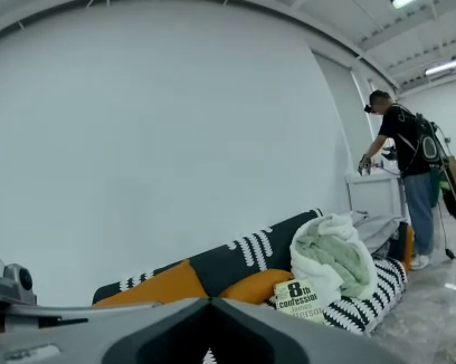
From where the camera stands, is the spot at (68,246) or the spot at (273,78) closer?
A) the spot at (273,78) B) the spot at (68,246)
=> B) the spot at (68,246)
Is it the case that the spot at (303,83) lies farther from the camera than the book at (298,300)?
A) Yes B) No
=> A) Yes
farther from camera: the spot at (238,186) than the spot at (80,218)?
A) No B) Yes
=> B) Yes
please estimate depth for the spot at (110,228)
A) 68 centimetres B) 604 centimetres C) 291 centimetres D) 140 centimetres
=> A) 68 centimetres
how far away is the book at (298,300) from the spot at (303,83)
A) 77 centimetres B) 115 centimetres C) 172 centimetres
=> C) 172 centimetres
